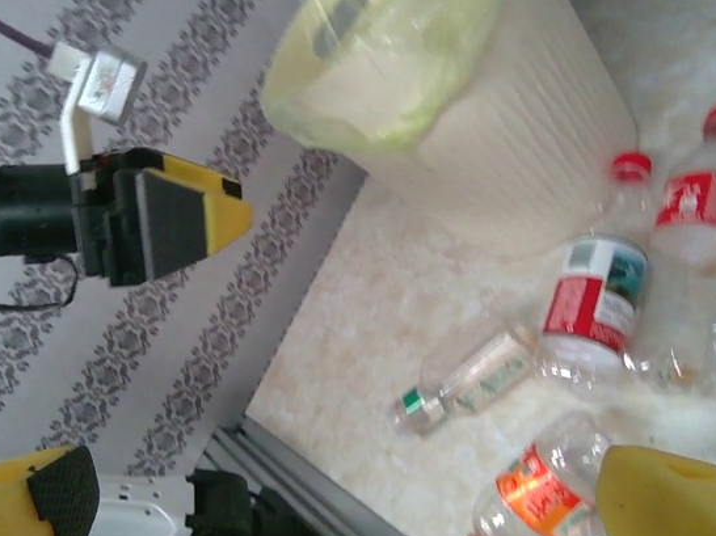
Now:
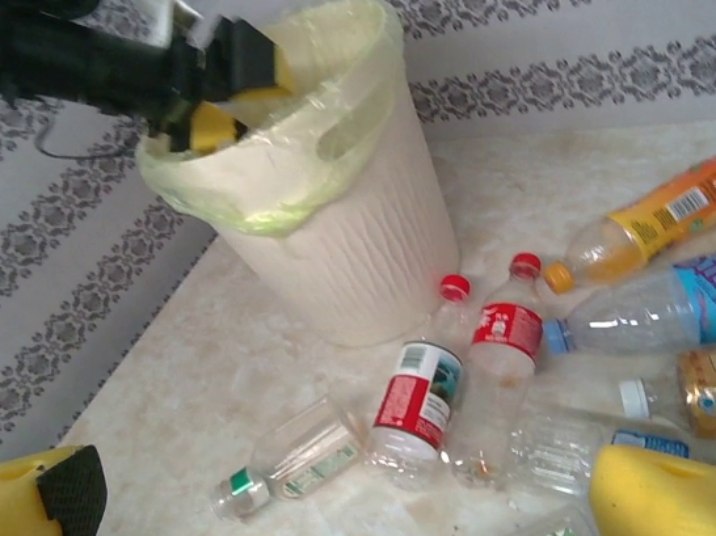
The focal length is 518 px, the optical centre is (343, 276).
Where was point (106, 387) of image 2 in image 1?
[294, 324]
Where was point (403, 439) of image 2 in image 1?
[576, 346]
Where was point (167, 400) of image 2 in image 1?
[345, 330]
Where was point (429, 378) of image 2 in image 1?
[603, 276]
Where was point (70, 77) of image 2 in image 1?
moved
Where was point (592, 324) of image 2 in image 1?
out of view
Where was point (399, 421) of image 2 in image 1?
[569, 326]
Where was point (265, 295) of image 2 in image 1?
[423, 216]
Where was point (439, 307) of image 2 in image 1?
[614, 195]
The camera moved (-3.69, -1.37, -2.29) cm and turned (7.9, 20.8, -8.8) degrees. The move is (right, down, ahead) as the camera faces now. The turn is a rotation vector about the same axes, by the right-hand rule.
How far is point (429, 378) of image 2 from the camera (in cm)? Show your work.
In image 1: (603, 276)
Lens distortion: small
Corrected for the turn = (603, 276) rotated by (-7.9, -20.8, 8.8) degrees = (390, 367)
Parallax in x = 390 - 429 = -39 px
Pixels from centre = 390 - 343 = 47 px
Depth = (focal length * move right - pixels from centre * move ahead) / parallax = (518 * (-3.69) - 47 * (-2.29)) / (-39) = (-1911.42 - (-107.63)) / (-39) = -1803.79 / (-39) = 46.3 cm
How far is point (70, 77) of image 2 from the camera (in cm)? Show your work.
In image 1: it moved, so can't triangulate
Depth by eye ≈ 36.4 cm
